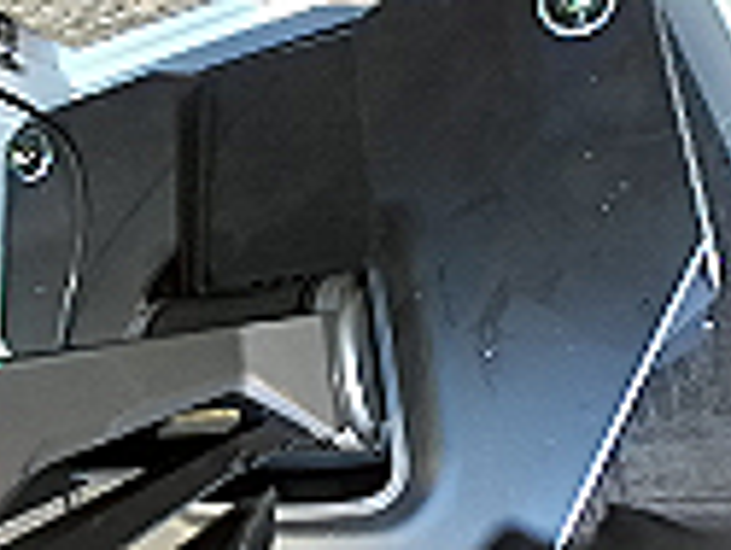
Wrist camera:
Which is closer to the camera if you compare the spot at pixel x=195, y=125 and the spot at pixel x=628, y=365?
I'd say the spot at pixel x=628, y=365.
What's the spatial distance between the spot at pixel x=634, y=55 and the spot at pixel x=172, y=38? Answer in centimeters.
approx 60.5 centimetres
quick check: the spot at pixel x=704, y=213 or the spot at pixel x=172, y=38 closer to cam?
Going with the spot at pixel x=704, y=213.
Determine whether the spot at pixel x=365, y=511 is located at a distance greater than 20 centimetres from the camera. True or false?
True
What distance is there between the spot at pixel x=628, y=365 and the spot at pixel x=704, y=213? Answer in centimeters.
~11.5 centimetres
Give me the depth of the spot at pixel x=634, y=55. Answer in centimeters.
I'd estimate 37.7 centimetres.
How far from the camera would you say the spot at pixel x=576, y=342 is? Answer in centimeters.
Depth: 36.3 centimetres.
